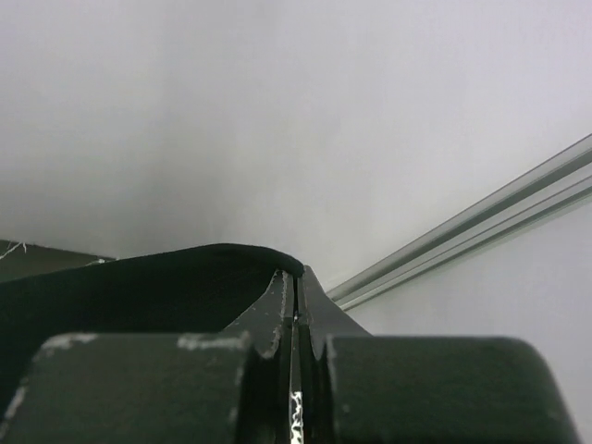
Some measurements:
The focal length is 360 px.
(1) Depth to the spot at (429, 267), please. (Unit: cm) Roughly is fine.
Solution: Around 37 centimetres.
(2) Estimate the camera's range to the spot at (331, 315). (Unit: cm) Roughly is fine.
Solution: Around 9 centimetres.
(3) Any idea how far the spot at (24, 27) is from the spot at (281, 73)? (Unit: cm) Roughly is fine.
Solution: Around 13 centimetres.
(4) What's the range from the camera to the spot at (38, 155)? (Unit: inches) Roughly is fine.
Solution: Around 10 inches.
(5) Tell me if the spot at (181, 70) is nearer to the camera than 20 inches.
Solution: Yes.
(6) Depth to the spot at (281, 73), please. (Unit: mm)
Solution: Around 204 millimetres.
